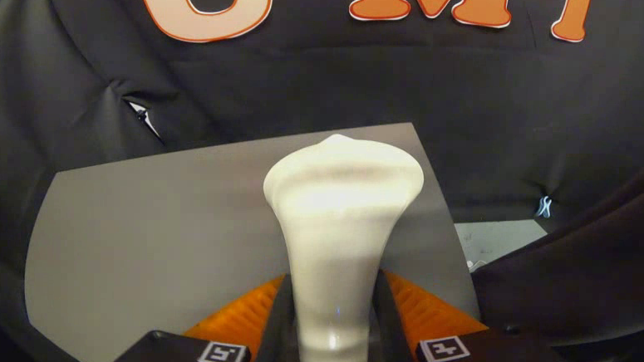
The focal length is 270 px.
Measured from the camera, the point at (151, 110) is 77cm away.
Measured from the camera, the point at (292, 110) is 70cm away.
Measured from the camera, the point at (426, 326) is 9cm away.
